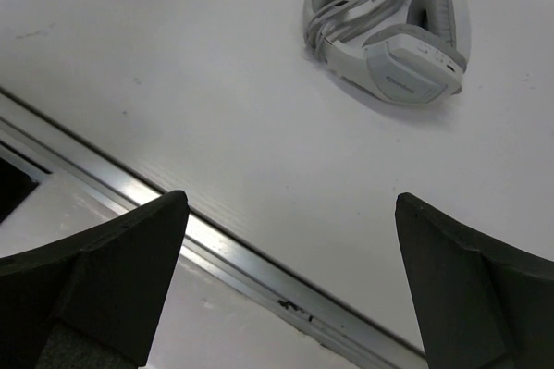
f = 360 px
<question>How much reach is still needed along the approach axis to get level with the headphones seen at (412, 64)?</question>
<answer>23.5 centimetres</answer>
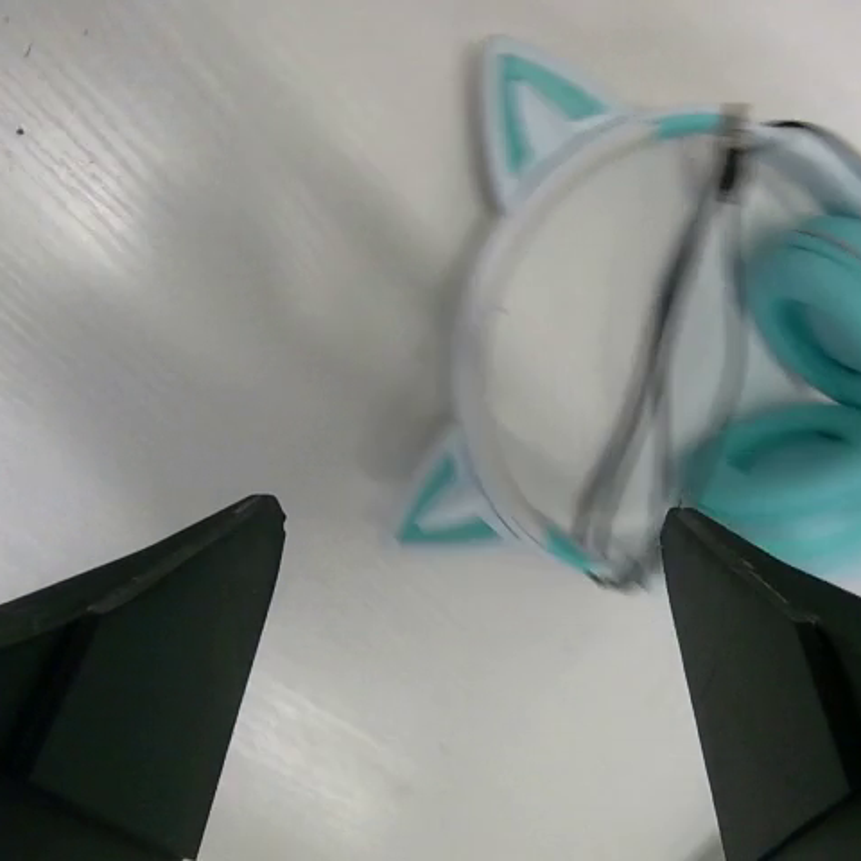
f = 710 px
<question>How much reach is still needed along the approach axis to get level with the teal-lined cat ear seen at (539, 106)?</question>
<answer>15.0 centimetres</answer>
